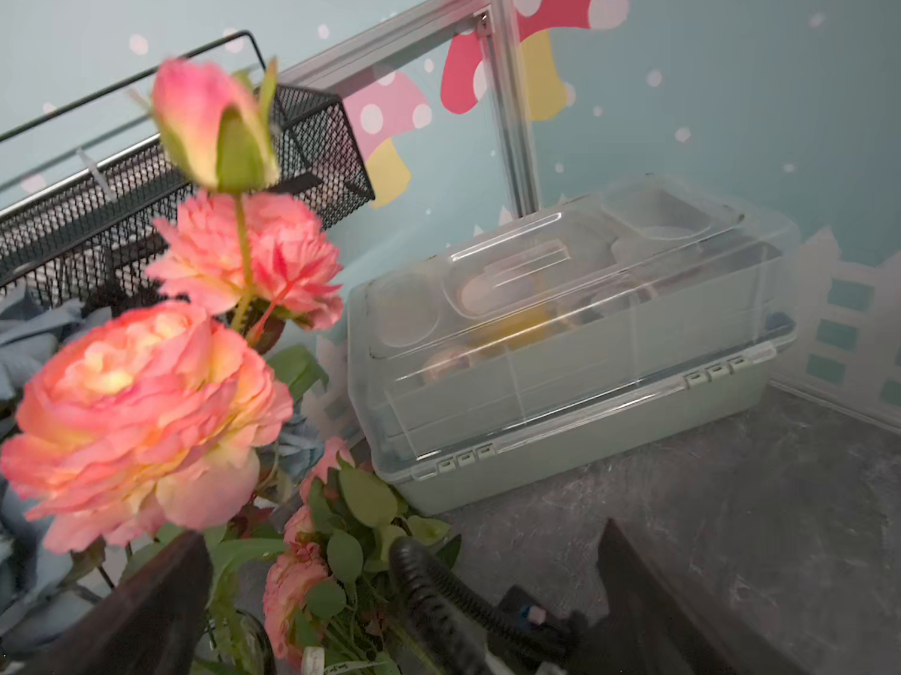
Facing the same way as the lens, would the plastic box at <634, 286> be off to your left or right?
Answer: right
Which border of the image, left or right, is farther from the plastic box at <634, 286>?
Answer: left
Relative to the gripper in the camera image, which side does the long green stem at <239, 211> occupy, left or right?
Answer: left
